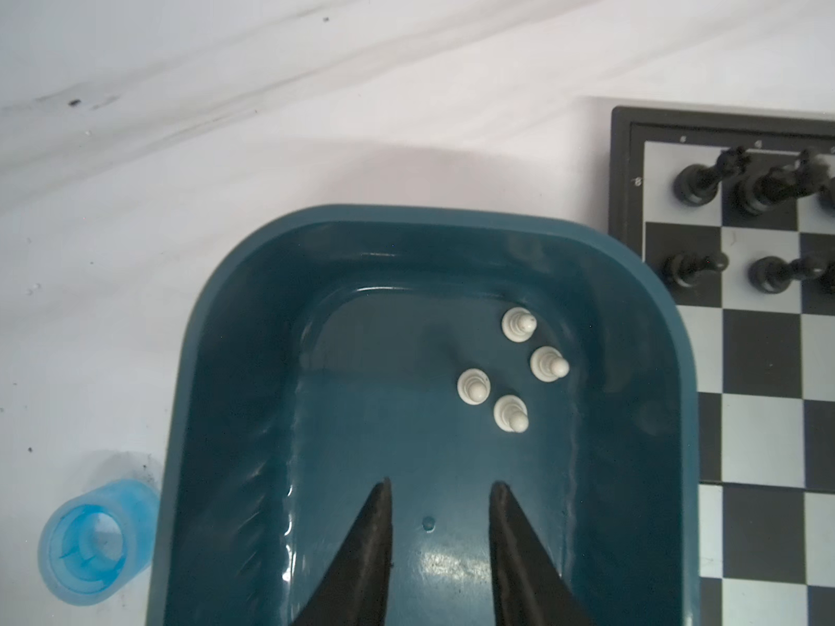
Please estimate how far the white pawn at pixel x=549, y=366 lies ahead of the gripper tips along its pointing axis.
73 mm
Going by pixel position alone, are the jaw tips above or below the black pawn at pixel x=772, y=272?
below
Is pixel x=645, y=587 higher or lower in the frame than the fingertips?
lower
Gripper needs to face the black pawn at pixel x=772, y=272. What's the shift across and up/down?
145 mm to the right, then 31 mm up
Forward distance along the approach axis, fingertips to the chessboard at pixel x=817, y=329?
73 mm
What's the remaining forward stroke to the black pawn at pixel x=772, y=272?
79 mm
